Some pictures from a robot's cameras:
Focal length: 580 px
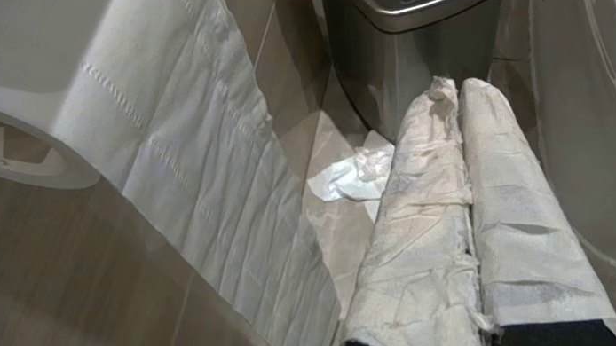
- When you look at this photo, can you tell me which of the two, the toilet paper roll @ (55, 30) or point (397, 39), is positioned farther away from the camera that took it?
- It's point (397, 39).
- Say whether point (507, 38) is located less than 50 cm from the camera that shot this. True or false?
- False.
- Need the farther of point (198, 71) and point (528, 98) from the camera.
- point (528, 98)
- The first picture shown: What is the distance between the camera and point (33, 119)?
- Approximately 17.7 cm.
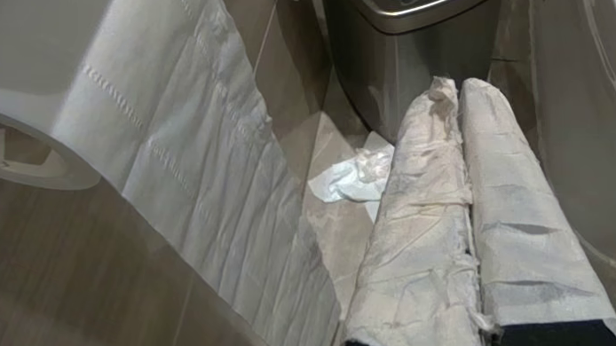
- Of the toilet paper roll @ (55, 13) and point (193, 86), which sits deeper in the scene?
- Point (193, 86).
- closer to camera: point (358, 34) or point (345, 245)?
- The closer one is point (358, 34).
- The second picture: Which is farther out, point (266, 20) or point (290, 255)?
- Point (266, 20), it's more distant.
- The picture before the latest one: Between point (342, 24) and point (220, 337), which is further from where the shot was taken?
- Point (342, 24) is the more distant one.
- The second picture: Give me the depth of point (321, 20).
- About 83.4 cm from the camera.
